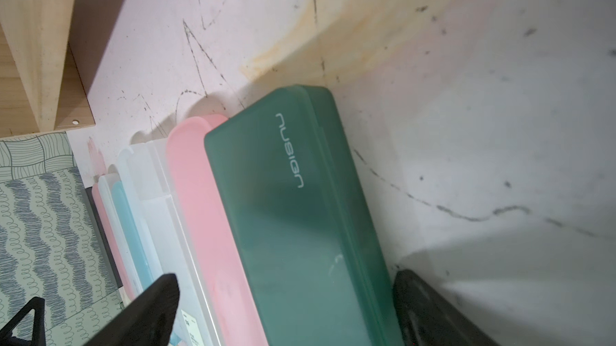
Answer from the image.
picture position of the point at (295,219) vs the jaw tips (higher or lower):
Higher.
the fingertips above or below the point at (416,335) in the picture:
Above.
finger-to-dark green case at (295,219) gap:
2.7 cm.
